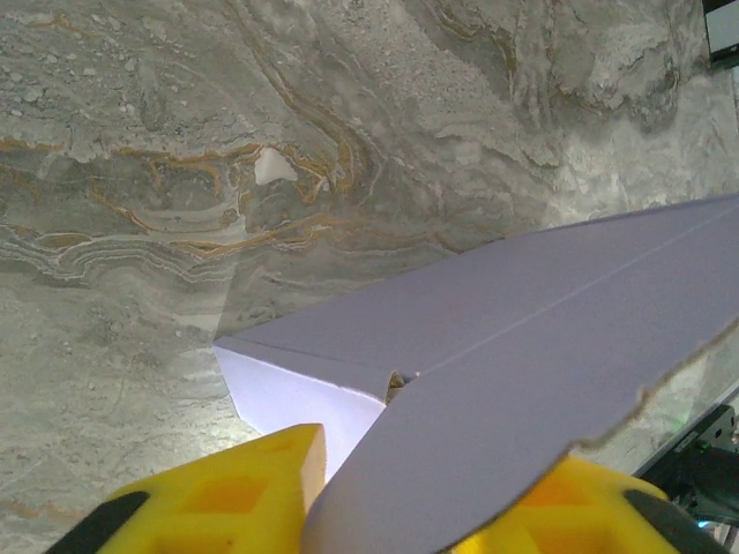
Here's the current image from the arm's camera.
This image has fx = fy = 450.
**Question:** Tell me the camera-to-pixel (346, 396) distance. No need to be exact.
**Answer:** around 121 mm

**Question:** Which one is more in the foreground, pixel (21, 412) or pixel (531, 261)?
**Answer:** pixel (21, 412)

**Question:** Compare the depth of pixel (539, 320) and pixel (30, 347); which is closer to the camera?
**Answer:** pixel (539, 320)

